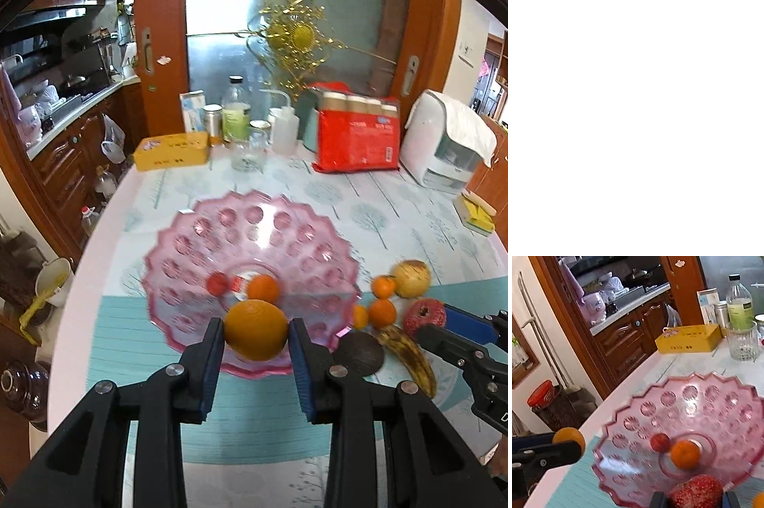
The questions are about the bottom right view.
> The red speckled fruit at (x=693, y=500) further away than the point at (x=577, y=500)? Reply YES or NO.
NO
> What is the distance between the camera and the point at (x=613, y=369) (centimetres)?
154.8 cm
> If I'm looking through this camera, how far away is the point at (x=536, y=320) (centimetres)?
135.6 cm
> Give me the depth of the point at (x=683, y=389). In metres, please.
0.424 m
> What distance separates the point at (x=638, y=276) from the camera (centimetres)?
193.0 cm
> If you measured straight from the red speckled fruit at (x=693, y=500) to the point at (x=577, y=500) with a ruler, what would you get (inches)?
13.7 in
